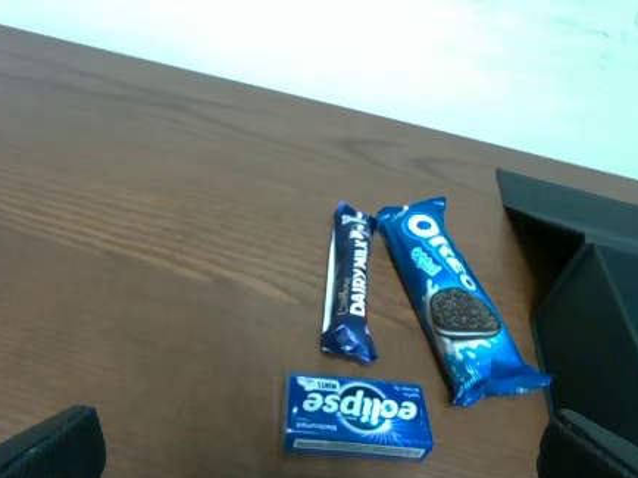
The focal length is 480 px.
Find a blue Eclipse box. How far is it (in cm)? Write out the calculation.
Position in the image: (352, 416)
Opposite edges: (288, 412), (428, 421)
Size in pixels = sqrt((428 - 288)**2 + (421 - 412)**2) = 140 px
Physical size ~ 7.5 cm
Depth = focal length * physical size / size in pixels = 480 * 7.5 / 140 = 25.7 cm
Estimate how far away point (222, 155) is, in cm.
45.6
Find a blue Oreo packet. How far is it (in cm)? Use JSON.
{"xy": [466, 331], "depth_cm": 28.5}
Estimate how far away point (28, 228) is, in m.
0.334
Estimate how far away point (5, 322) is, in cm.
27.3
